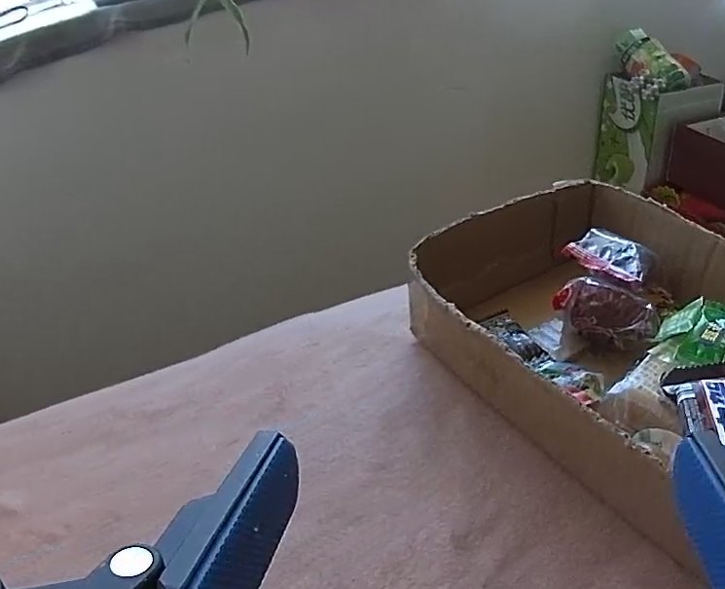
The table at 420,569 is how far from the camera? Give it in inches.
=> 9.6
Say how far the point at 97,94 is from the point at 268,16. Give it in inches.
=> 8.4
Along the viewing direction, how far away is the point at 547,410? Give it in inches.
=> 10.0
